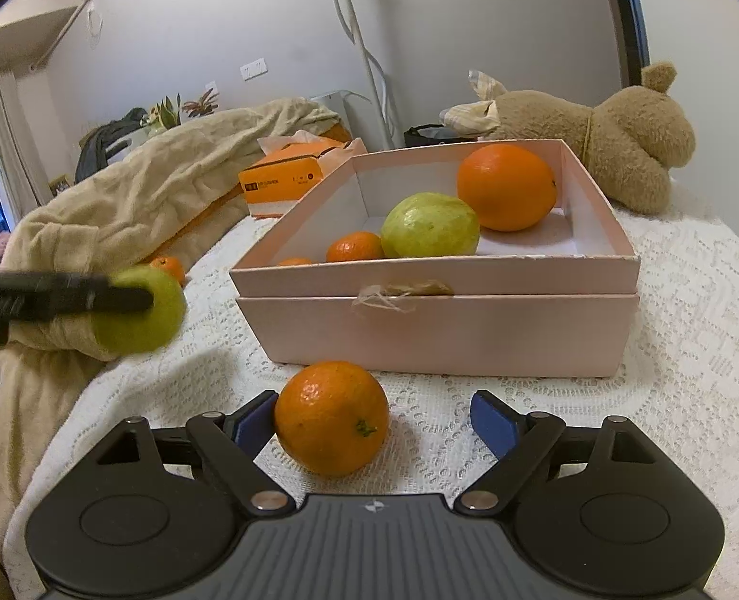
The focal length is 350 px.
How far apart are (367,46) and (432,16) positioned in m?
0.36

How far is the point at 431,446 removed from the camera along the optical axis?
0.475 ft

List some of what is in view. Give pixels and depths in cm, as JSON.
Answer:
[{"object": "orange", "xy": [332, 417], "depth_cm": 12.3}, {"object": "green fruit", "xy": [430, 226], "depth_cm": 20.2}, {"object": "teddy bear", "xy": [609, 133], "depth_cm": 23.3}, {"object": "pink box", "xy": [442, 334], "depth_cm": 15.5}]

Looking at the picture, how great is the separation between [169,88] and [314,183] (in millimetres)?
2242

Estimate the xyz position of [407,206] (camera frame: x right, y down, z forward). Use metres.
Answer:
(0.024, -0.058, 0.215)

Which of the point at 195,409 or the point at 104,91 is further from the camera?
the point at 104,91

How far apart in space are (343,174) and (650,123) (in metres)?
0.28

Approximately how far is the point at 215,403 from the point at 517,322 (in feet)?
0.57

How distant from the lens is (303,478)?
145 mm

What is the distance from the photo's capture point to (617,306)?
0.12 metres

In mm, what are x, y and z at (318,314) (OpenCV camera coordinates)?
(-25, 7, 171)

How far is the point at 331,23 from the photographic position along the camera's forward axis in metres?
1.36

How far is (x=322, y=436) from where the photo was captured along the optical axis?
0.12 m

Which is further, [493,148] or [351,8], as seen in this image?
[351,8]

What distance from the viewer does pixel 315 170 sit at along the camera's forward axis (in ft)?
1.15

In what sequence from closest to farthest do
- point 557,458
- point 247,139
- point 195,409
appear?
point 557,458 → point 195,409 → point 247,139

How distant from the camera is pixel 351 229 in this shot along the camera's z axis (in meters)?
0.32

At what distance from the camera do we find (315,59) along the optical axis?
1.51m
